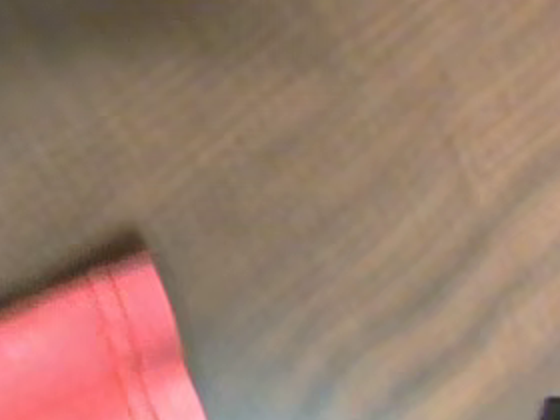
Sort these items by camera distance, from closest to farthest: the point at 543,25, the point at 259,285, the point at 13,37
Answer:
the point at 13,37, the point at 259,285, the point at 543,25

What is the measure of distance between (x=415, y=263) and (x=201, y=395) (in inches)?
3.12

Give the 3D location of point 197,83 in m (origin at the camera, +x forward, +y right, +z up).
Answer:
(0.193, -0.025, 0.038)

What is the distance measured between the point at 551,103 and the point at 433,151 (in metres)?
0.046

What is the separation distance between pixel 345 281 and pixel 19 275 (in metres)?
0.098

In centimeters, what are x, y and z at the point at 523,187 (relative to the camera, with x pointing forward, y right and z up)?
(22.2, 7.9, 0.7)

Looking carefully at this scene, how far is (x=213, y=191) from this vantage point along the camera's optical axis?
0.194 m

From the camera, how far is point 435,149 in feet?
0.700

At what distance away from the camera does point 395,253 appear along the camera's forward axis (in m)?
0.210

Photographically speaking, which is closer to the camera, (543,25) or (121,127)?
(121,127)

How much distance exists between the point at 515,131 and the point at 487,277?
1.92 inches

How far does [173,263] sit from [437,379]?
0.309 feet

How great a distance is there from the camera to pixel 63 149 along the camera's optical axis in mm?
182

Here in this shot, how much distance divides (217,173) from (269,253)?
29 millimetres

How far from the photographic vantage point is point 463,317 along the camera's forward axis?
0.217 meters

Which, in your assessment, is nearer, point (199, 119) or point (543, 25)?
point (199, 119)

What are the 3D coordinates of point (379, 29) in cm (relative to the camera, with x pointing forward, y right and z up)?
(20.8, 3.0, 5.7)

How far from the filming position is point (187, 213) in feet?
0.631

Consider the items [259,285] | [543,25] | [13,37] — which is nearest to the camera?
[13,37]

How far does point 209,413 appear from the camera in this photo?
0.195 meters

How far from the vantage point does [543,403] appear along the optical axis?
8.87 inches

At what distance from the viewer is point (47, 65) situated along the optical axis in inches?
7.12

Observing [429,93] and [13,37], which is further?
[429,93]
